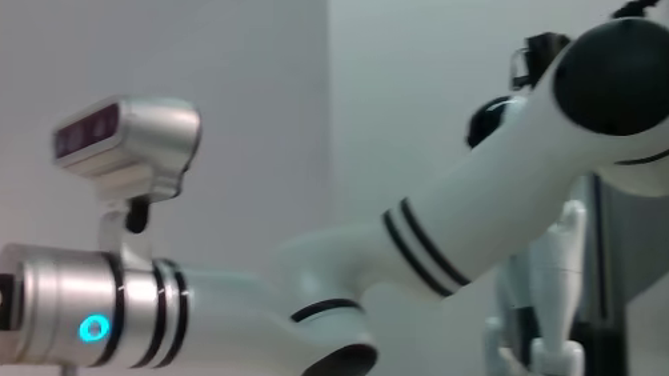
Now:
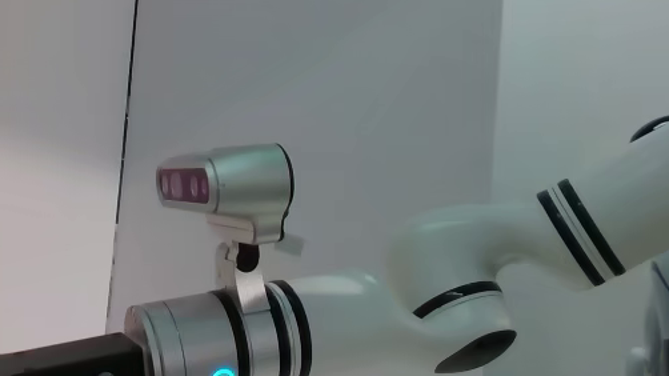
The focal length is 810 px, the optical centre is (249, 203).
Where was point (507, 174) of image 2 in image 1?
[361, 161]
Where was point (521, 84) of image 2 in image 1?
[369, 74]
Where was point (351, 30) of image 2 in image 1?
[184, 28]
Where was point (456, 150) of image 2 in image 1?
[298, 145]
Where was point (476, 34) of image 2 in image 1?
[309, 28]
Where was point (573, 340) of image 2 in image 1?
[434, 316]
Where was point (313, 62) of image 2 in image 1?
[149, 63]
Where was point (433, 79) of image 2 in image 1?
[271, 75]
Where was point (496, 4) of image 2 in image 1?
out of view
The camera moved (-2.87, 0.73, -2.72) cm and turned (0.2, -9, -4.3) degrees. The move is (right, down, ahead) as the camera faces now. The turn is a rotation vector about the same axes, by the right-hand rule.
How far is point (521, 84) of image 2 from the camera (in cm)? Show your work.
Same point in image 1: (369, 74)
Lens distortion: small
Corrected for the turn = (369, 74) rotated by (-0.2, 9, 4.3) degrees = (513, 87)
Shift in x = 513 - 521 = -8 px, too small to triangulate
Depth by eye ≈ 237.1 cm
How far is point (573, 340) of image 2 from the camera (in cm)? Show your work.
Same point in image 1: (434, 316)
Lens distortion: small
Corrected for the turn = (434, 316) rotated by (-0.2, 9, 4.3) degrees = (564, 344)
Shift in x = 564 - 573 = -9 px, too small to triangulate
Depth by eye ≈ 236.9 cm
